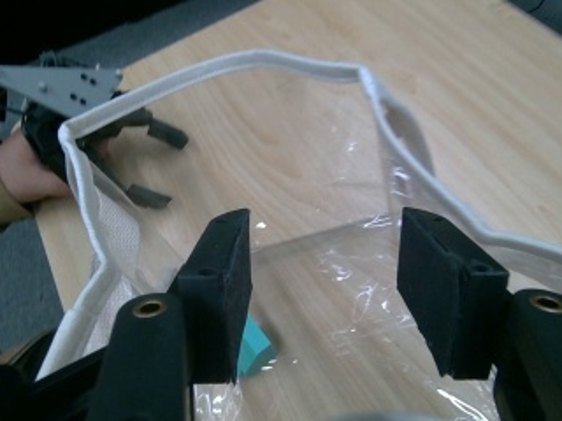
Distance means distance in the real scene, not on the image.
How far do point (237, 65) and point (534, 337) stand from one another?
22.3 centimetres

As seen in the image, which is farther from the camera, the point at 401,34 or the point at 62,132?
the point at 401,34

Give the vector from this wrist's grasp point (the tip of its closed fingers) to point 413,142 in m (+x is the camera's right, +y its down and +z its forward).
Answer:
(0.059, -0.043, 0.091)

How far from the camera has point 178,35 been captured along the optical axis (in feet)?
4.87

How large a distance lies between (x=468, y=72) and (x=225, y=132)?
0.28 m

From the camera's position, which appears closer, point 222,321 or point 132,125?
point 222,321

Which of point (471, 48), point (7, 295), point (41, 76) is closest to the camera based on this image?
point (41, 76)

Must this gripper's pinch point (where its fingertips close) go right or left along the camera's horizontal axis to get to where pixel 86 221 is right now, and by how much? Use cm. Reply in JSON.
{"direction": "left", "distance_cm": 9.3}

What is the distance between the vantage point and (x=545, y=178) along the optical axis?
0.35 m

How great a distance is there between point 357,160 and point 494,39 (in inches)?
9.12

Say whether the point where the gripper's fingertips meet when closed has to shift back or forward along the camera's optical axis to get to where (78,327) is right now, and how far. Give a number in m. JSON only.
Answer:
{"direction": "forward", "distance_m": 0.024}

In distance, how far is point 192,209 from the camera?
1.256 ft

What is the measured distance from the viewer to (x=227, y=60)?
0.24m

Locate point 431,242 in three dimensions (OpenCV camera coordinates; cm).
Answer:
(3.3, 0.7, 8.3)

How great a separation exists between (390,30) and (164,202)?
0.34 metres

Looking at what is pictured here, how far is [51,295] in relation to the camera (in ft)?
3.51

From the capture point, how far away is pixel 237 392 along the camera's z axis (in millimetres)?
301

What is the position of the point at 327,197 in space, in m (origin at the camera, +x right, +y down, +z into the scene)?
(0.045, -0.013, 0.368)

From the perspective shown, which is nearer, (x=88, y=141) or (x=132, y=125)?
(x=88, y=141)

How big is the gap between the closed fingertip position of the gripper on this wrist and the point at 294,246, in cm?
23.9

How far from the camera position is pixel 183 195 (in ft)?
1.29

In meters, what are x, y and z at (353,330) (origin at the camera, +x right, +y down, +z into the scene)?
(0.060, 0.098, 0.309)

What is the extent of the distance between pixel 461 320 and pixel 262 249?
0.28m

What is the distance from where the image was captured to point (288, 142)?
404 mm

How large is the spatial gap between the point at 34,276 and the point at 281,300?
3.449ft

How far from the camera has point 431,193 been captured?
144mm

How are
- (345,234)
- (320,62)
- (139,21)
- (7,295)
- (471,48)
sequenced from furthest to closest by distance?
(139,21), (7,295), (471,48), (345,234), (320,62)
